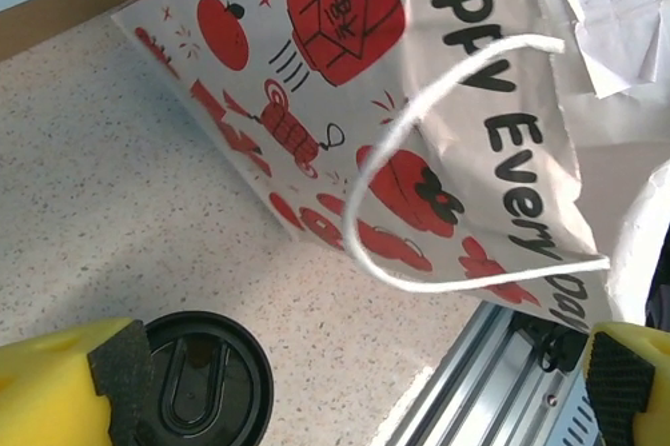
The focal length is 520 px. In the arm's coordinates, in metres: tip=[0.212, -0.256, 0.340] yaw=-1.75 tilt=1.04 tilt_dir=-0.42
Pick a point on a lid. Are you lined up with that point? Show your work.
Lid: at (206, 409)
Where the gripper would land if it went straight down: (213, 414)
Gap right in the image ≈ -0.003 m
Gap up in the image ≈ 0.002 m
Image right, in the arm's axes = (cos(yaw), sin(yaw)) = (cos(-1.75), sin(-1.75)) = (-0.178, -0.984)
Image up, in the arm's axes = (-sin(yaw), cos(yaw)) = (0.984, -0.178)
Move = gap right × image right + gap up × image up = -0.003 × (-0.178, -0.984) + 0.002 × (0.984, -0.178) = (0.003, 0.003) m
Target = tip + move = (0.212, -0.256) + (0.003, 0.003) = (0.215, -0.253) m
Distance to move = √(0.003² + 0.003²) = 0.004 m
Lined up (within 0.02 m)? 0.004 < 0.02, so yes
